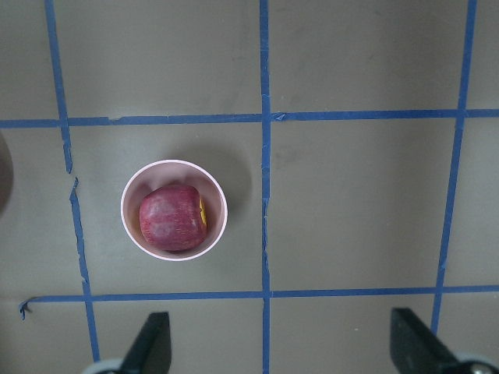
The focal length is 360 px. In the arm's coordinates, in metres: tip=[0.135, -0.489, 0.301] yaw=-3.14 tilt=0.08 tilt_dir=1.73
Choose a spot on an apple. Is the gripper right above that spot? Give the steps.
Apple: pixel (172, 217)
Where the gripper would land: (259, 191)
Error right in the image ≈ -0.095 m
Error up in the image ≈ -0.014 m
Image right, in the arm's axes = (cos(yaw), sin(yaw)) = (cos(-3.14), sin(-3.14)) = (-1.000, -0.002)
Image up, in the arm's axes = (-sin(yaw), cos(yaw)) = (0.002, -1.000)
Move = error right · image right + error up · image up = -0.095 · (-1.000, -0.002) + (-0.014) · (0.002, -1.000) = (0.095, 0.014) m
Target = tip + move = (0.135, -0.489) + (0.095, 0.014) = (0.230, -0.475) m
Distance to move = √(0.095² + 0.014²) = 0.096 m
Lined up (within 0.02 m)? 0.096 ≥ 0.02, so no
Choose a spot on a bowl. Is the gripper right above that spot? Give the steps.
Bowl: pixel (158, 174)
Where the gripper would land: (259, 191)
Error right in the image ≈ -0.120 m
Error up in the image ≈ 0.026 m
Image right, in the arm's axes = (cos(yaw), sin(yaw)) = (cos(-3.14), sin(-3.14)) = (-1.000, -0.002)
Image up, in the arm's axes = (-sin(yaw), cos(yaw)) = (0.002, -1.000)
Move = error right · image right + error up · image up = -0.120 · (-1.000, -0.002) + 0.026 · (0.002, -1.000) = (0.120, -0.026) m
Target = tip + move = (0.135, -0.489) + (0.120, -0.026) = (0.255, -0.515) m
Distance to move = √(0.120² + (-0.026)²) = 0.123 m
Lined up (within 0.02 m)? 0.123 ≥ 0.02, so no
